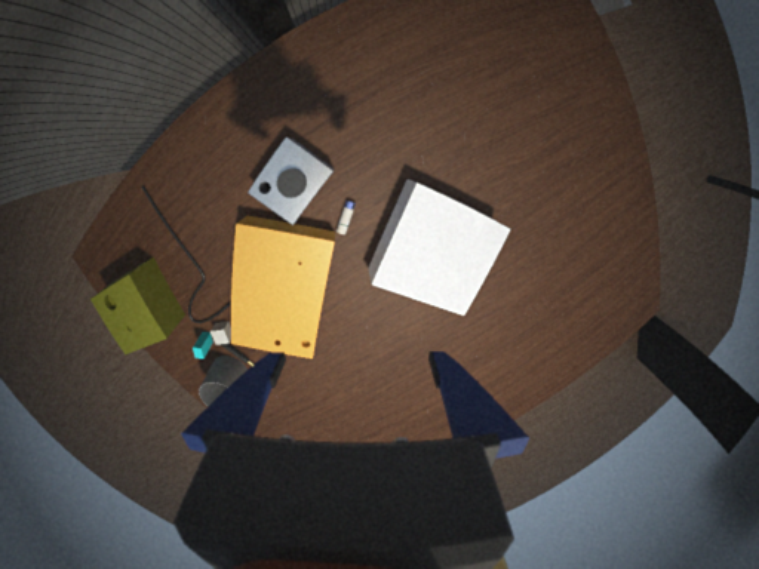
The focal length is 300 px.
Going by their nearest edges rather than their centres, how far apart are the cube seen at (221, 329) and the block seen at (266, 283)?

1.7cm

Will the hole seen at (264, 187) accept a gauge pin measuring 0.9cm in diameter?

Yes

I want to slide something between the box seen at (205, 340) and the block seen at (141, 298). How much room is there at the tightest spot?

4.5cm

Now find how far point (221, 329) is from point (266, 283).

14.3cm

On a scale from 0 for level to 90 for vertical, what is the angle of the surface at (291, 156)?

0 deg

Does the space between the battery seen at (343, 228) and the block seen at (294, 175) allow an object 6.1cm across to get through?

No

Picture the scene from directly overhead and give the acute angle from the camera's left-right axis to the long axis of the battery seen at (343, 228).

70 deg

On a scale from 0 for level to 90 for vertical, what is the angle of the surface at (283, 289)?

0 deg

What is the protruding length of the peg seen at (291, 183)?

1.0cm

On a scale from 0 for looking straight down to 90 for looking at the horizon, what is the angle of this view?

25 deg

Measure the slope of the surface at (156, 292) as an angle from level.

90 deg

